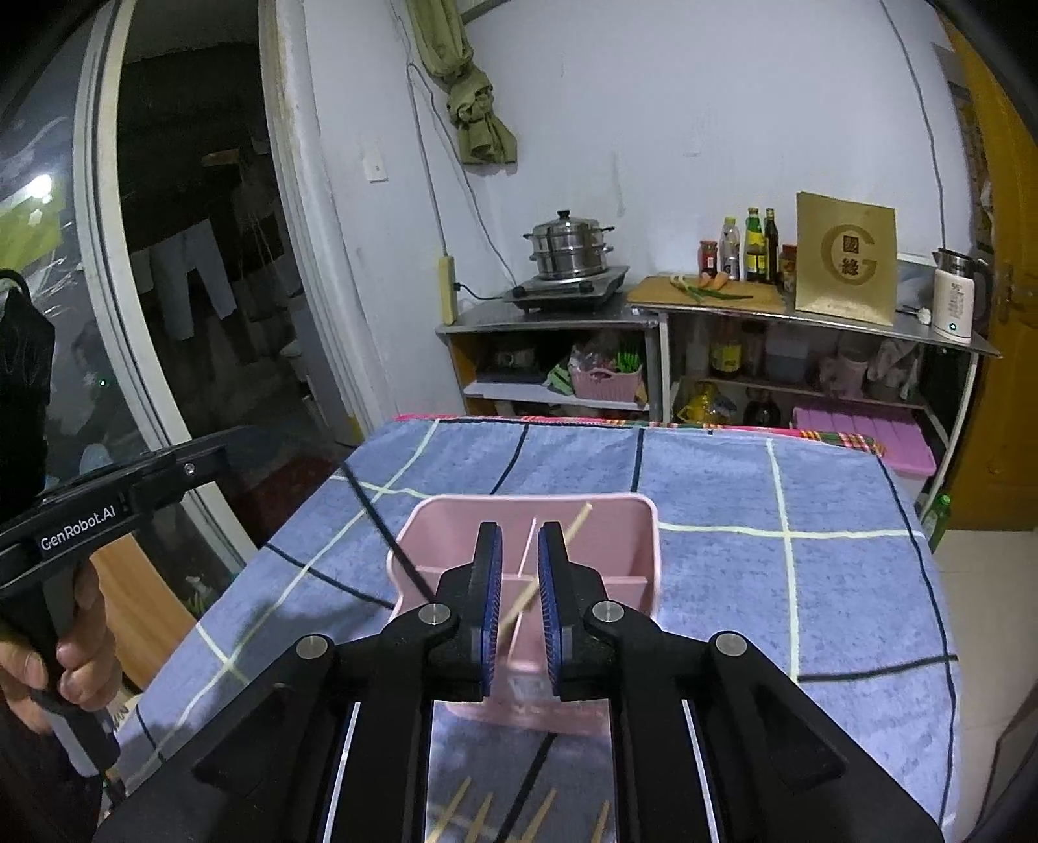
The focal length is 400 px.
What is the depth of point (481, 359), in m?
1.487
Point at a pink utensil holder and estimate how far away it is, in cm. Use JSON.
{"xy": [600, 384], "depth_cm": 118.0}
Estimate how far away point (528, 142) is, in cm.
126.4
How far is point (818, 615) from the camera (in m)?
0.232
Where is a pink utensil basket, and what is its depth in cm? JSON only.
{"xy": [617, 539], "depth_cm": 23.6}
